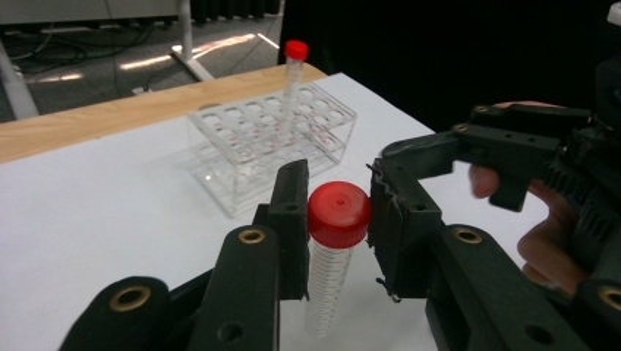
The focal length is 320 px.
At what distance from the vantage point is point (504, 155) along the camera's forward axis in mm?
157

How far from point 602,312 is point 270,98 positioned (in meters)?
0.324

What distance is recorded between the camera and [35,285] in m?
0.227

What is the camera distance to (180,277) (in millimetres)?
252

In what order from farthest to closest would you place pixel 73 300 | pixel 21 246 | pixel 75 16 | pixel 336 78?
pixel 75 16 → pixel 336 78 → pixel 21 246 → pixel 73 300

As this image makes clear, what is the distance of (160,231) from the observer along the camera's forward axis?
0.278 meters

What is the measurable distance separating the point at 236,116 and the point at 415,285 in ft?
0.877

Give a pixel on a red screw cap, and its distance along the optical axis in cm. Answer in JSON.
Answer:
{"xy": [339, 214], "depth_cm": 8.7}

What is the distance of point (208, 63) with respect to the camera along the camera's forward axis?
1.771 metres

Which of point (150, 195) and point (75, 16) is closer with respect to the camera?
point (150, 195)

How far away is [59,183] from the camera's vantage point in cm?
29.4

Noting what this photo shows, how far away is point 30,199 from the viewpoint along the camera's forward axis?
27.6 cm

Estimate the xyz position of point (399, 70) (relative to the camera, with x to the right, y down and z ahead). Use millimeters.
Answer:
(324, -386, 1162)

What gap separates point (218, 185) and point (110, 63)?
1.648 metres

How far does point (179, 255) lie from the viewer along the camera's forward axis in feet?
0.872

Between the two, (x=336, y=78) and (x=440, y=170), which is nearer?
(x=440, y=170)

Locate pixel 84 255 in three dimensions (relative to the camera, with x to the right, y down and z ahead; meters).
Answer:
(-0.180, 0.063, 0.250)
